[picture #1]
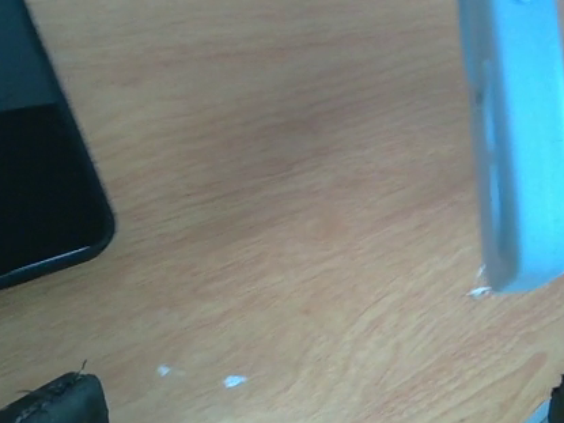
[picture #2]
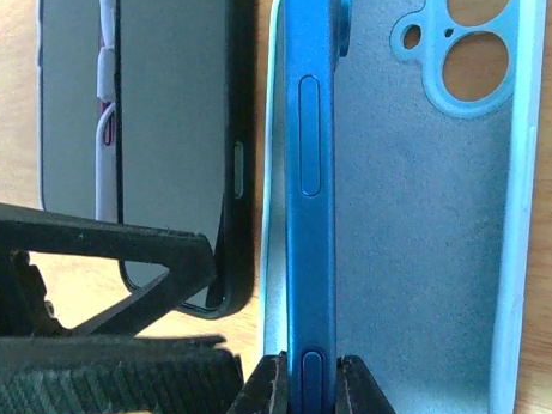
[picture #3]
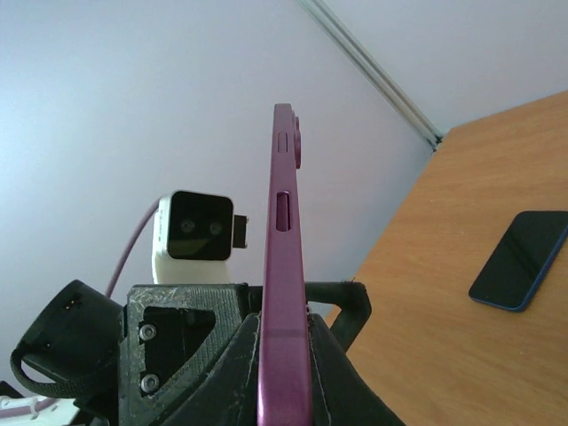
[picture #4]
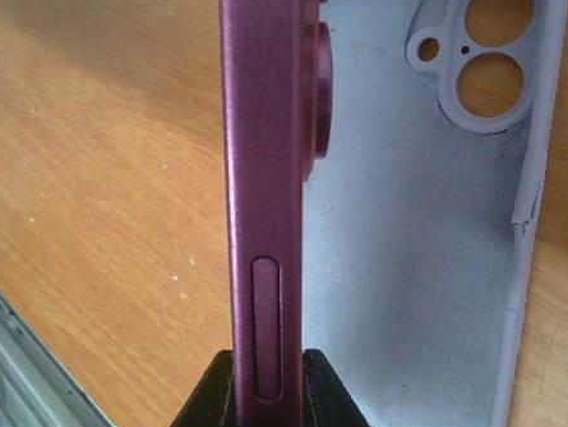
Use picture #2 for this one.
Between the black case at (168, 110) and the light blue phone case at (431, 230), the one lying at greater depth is the black case.
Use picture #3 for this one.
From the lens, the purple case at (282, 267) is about 7 centimetres away.
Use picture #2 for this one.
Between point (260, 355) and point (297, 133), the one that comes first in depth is point (297, 133).
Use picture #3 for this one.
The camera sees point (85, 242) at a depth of 60 centimetres.
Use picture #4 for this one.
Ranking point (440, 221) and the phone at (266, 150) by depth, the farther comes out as point (440, 221).
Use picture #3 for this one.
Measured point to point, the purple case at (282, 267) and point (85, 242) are 63 centimetres apart.
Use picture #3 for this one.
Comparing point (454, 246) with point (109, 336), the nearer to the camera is point (109, 336).
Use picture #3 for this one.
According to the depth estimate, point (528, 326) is 36 centimetres from the camera.
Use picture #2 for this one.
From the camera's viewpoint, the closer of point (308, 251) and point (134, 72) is point (308, 251).
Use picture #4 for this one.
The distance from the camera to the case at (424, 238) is 14 centimetres.
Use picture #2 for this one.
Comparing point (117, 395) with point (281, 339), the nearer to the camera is point (117, 395).
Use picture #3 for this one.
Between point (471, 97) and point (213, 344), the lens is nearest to point (213, 344).
